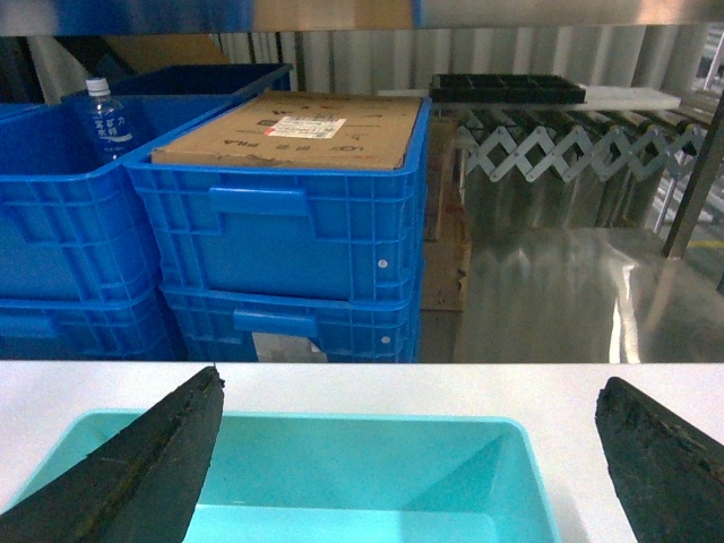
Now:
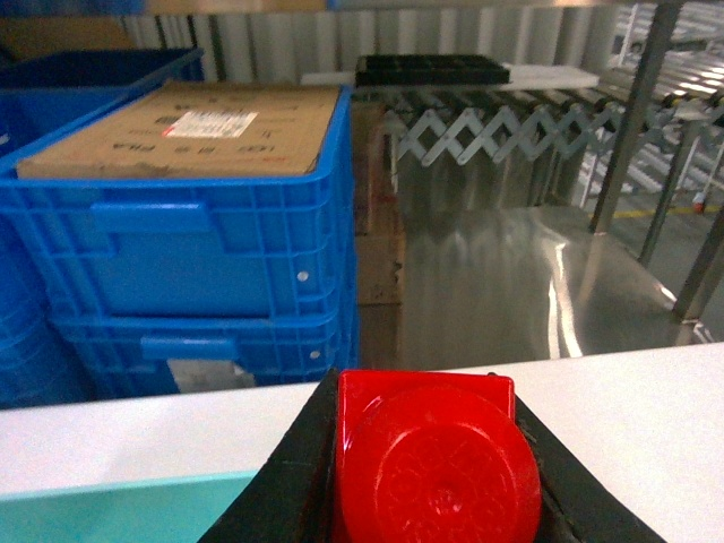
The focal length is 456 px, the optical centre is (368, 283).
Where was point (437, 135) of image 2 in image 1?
[507, 151]
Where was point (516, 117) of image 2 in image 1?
[589, 136]
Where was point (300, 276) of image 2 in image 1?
[380, 263]
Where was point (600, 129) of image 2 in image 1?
[679, 152]
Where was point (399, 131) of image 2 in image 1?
[470, 146]
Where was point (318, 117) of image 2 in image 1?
[402, 124]
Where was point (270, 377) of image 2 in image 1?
[343, 357]
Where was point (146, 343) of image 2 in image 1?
[237, 315]
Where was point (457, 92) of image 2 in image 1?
[530, 110]
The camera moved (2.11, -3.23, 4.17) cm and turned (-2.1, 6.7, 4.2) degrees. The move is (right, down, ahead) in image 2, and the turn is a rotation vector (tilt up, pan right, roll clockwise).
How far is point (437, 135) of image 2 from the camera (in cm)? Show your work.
Same point in image 1: (507, 151)
Lens distortion: small
Without the rotation = (507, 151) rotated by (2.1, -6.7, -4.2) degrees = (441, 129)
Disparity in y = 129 - 135 = -6 px, too small to triangulate
Estimated depth: about 132.1 cm
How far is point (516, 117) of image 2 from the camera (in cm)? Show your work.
Same point in image 1: (589, 136)
Lens distortion: small
Without the rotation = (589, 136) rotated by (2.1, -6.7, -4.2) degrees = (517, 111)
Disparity in y = 111 - 117 = -6 px, too small to triangulate
Estimated depth: about 133.5 cm
